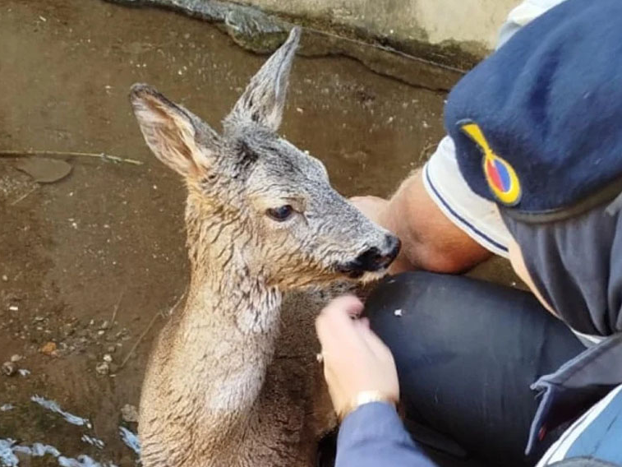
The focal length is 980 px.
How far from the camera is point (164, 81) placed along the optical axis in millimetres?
3621

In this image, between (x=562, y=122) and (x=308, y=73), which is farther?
(x=308, y=73)

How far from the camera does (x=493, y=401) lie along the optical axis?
1955 mm

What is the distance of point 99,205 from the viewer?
3213 mm

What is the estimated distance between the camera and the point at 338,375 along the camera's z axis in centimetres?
177

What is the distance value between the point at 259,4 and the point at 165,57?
459mm

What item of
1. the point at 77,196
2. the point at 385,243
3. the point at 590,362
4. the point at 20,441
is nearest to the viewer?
the point at 590,362

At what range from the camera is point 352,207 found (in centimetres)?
197

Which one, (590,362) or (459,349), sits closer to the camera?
(590,362)

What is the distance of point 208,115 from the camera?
3520 mm

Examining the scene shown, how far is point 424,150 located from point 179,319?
1676mm

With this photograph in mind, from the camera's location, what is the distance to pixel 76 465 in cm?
264

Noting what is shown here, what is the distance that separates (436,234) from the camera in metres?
2.17

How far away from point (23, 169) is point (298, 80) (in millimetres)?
1094

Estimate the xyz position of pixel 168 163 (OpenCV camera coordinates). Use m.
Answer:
(-0.29, -0.14, 1.96)

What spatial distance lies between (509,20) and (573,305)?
71 cm

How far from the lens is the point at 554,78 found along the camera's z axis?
103cm

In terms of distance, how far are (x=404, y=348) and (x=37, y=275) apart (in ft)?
4.62

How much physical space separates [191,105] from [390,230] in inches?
59.2

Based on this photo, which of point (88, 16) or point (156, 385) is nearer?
point (156, 385)

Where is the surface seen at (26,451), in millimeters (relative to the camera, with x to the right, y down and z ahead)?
(-765, 587, 2616)

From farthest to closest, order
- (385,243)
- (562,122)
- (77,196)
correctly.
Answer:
1. (77,196)
2. (385,243)
3. (562,122)

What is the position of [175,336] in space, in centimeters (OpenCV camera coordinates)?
(-29, 22, 211)
